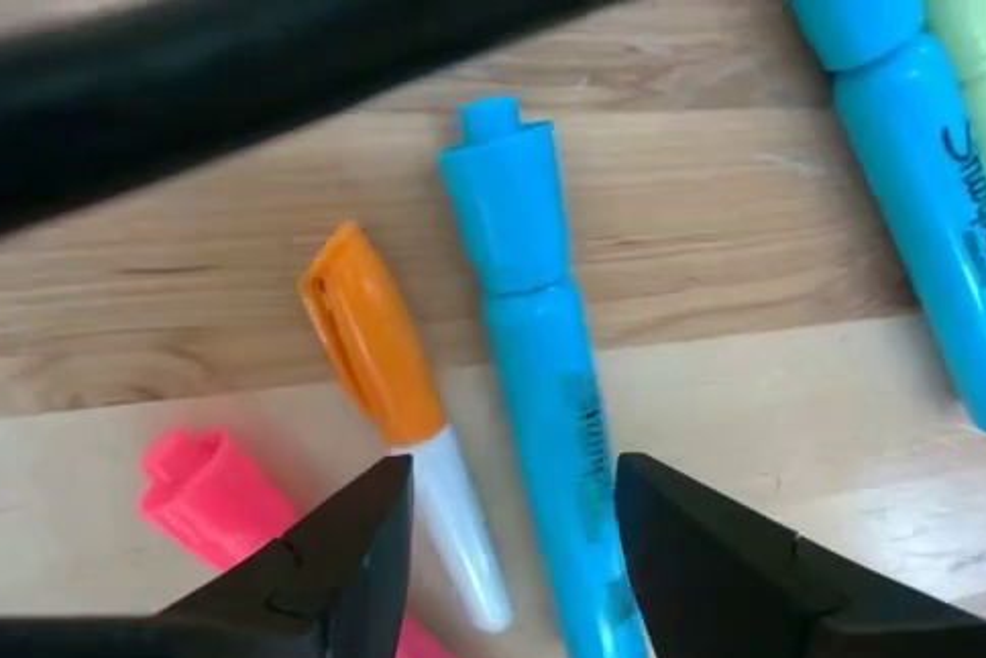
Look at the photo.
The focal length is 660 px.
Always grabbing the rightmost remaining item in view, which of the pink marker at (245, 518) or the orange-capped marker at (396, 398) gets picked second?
the pink marker

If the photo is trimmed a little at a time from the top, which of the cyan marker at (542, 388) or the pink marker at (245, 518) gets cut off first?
the cyan marker

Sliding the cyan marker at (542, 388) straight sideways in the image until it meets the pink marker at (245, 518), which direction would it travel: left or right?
left

